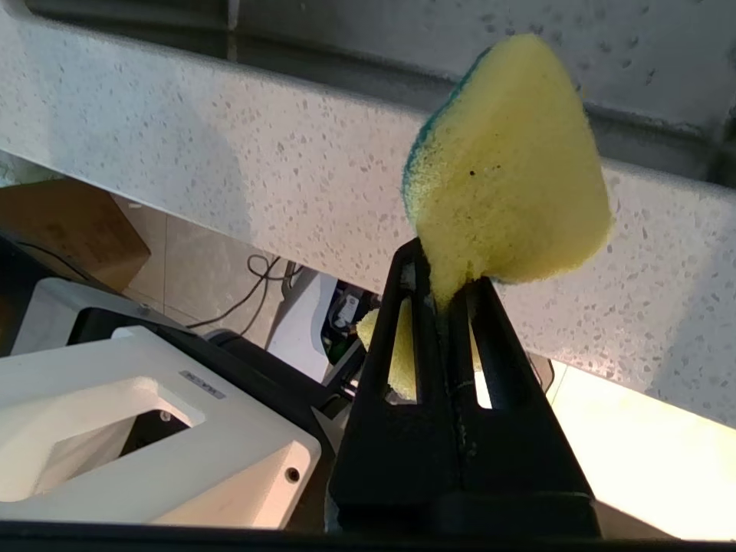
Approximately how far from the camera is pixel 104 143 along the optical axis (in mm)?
344

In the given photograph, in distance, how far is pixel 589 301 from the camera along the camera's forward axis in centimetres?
23.2

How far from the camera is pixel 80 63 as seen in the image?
331 mm

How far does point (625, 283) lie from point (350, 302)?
86.5 cm

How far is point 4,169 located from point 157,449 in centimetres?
187.1

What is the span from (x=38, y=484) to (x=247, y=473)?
0.429ft

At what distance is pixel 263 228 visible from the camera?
0.306 meters

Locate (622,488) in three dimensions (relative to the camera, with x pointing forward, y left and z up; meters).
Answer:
(1.063, -0.564, -0.471)

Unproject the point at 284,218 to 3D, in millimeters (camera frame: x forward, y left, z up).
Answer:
(297, 49, 35)

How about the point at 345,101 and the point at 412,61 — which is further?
the point at 412,61

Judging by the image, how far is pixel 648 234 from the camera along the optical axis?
0.700 ft

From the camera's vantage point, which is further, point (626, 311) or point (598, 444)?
point (598, 444)

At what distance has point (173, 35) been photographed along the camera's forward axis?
0.415 m

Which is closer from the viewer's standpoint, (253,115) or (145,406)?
(253,115)

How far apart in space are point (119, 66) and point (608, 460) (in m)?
1.152

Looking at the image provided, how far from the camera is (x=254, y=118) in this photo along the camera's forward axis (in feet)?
0.938

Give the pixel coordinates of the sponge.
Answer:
(505, 164)

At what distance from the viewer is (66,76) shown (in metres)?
0.341
